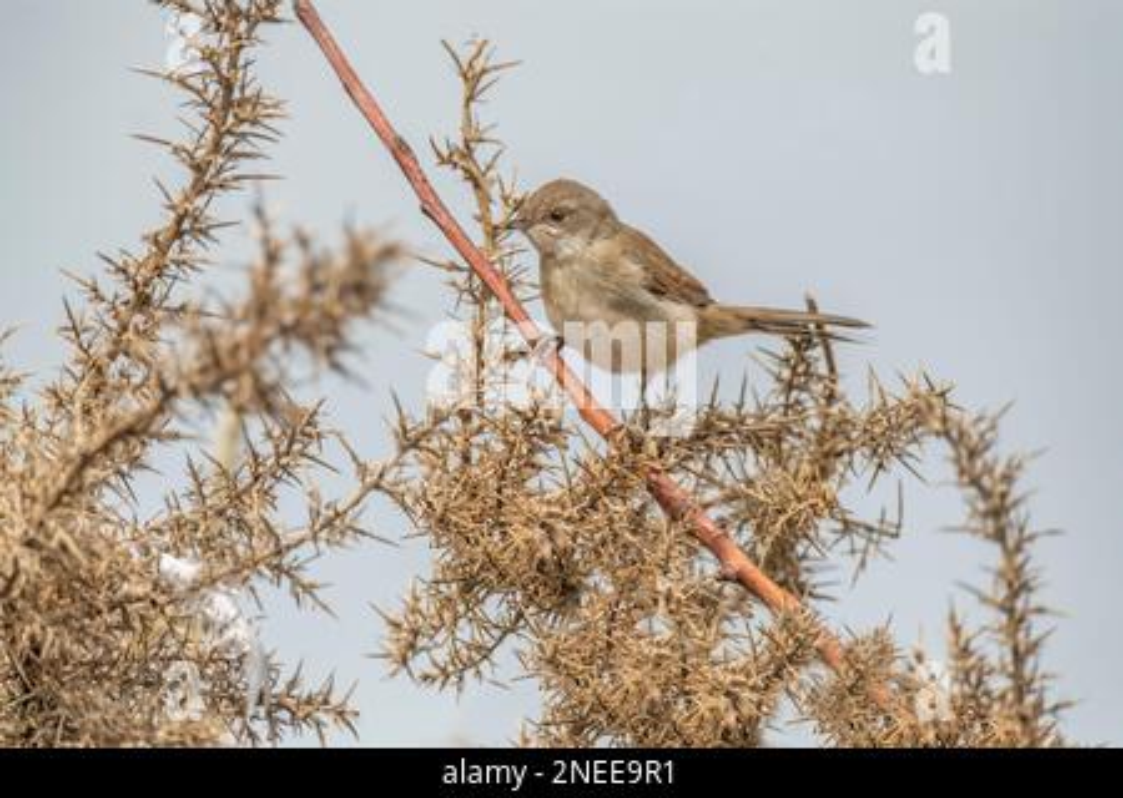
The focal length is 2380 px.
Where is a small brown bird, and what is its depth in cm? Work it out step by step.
Pixel: (632, 288)
Edges: (512, 225), (867, 325)
Apparent size = sqrt((867 - 512)^2 + (325 - 225)^2) = 369 px
Real size: about 13.7 cm
Distance from the camera = focal length * real size / apparent size = 2380 * 13.7 / 369 = 88.4 cm
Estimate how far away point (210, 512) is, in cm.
50.2
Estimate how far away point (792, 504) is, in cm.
53.3
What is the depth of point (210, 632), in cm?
49.6
